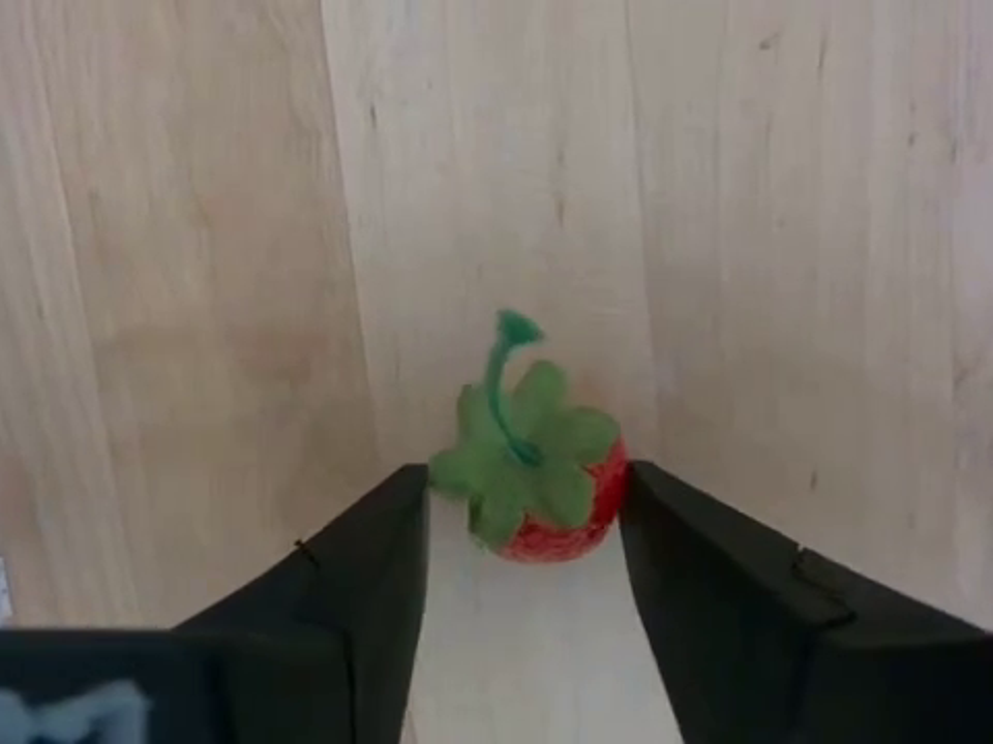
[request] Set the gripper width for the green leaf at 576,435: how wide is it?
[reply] about 1.2 centimetres
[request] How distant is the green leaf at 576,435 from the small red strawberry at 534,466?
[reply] about 0.8 centimetres
